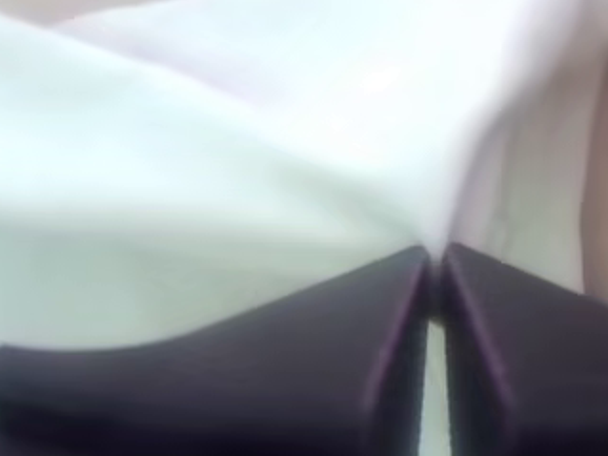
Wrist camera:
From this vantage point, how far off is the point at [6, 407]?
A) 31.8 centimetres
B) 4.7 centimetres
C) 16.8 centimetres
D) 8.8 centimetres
B
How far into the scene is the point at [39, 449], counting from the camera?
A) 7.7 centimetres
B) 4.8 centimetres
B
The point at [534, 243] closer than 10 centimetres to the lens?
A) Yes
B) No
B
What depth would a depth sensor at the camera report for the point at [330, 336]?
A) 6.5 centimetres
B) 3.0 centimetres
A
